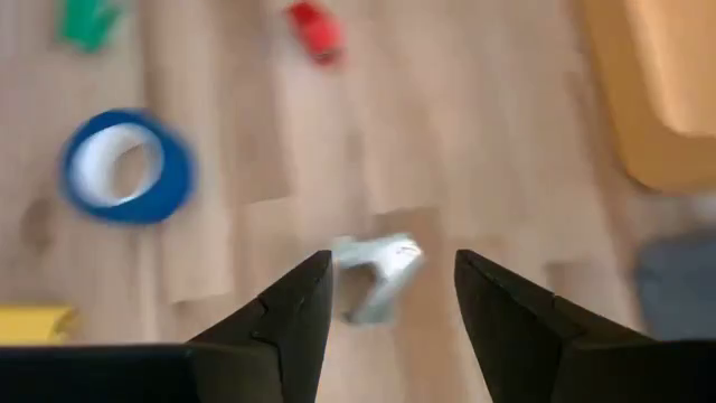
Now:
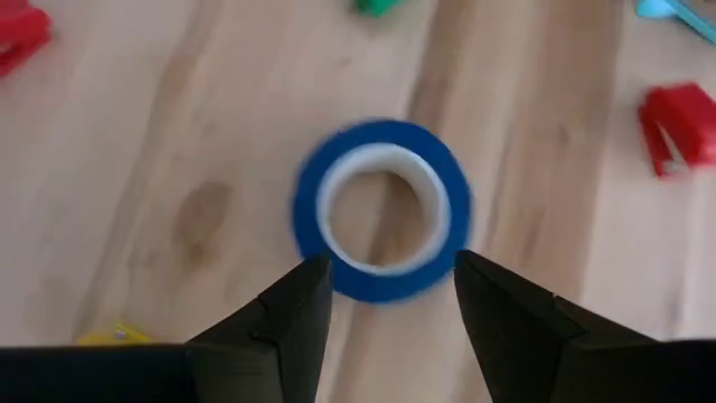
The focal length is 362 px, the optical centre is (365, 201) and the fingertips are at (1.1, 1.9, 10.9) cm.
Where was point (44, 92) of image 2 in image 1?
out of view
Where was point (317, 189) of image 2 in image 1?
[70, 172]
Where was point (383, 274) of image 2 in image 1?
[133, 198]
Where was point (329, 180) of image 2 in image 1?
[83, 163]
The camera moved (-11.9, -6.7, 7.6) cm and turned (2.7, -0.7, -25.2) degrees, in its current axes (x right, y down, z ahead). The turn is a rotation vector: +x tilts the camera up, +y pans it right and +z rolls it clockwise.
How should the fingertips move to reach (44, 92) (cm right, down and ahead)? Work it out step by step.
Match in image 1: out of view, so can't triangulate
Depth ≈ 14.0 cm
Right of the camera ≈ -12.6 cm
Down from the camera ≈ -4.3 cm
From the fingertips = (right, down, depth) - fingertips = (-12.6, -4.3, 14.0) - (1.1, 1.9, 10.9) = (-13.7, -6.2, 3.1) cm
If I closed now, would that point be between the fingertips? no
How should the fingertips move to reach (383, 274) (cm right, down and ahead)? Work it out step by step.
Match in image 1: (133, 198)
Lens distortion: small
Corrected for the turn = (133, 198) rotated by (-2.7, 0.7, 25.2) degrees = (160, 118)
Parallax in x = 160 - 383 = -223 px
Pixels from centre = 160 - 365 = -205 px
Depth = (focal length * move right - pixels from centre * move ahead) / parallax = (362 * (-11.9) - (-205) * 7.6) / (-223) = (-4307.8 - (-1558)) / (-223) = -2749.8 / (-223) = 12.3 cm
Right of the camera = (x - centre x) * depth / focal length = (383 - 365) * 12.3 / 362 = 0.6 cm
Down from the camera = (y - centre y) * depth / focal length = (274 - 201) * 12.3 / 362 = 2.5 cm
From the fingertips = (right, down, depth) - fingertips = (0.6, 2.5, 12.3) - (1.1, 1.9, 10.9) = (-0.5, 0.6, 1.4) cm
If I closed now, would that point be between the fingertips? maybe
